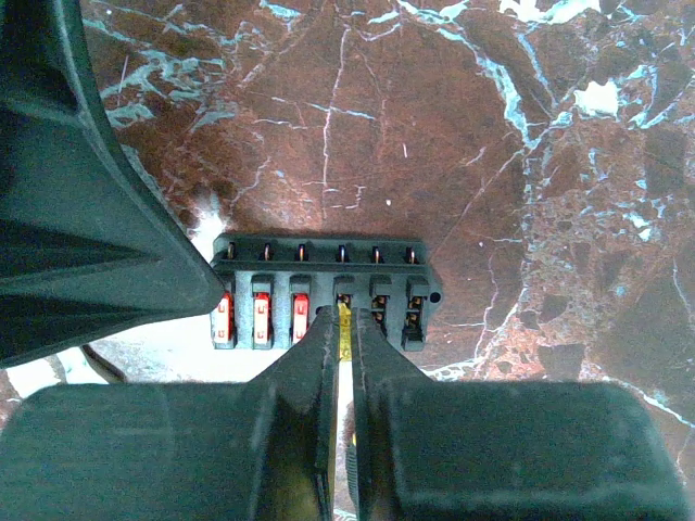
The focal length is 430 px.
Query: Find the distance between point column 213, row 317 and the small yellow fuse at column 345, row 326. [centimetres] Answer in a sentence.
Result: The direct distance between point column 213, row 317 and the small yellow fuse at column 345, row 326 works out to 6.8 cm.
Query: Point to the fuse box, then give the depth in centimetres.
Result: column 326, row 258, 18.2 cm
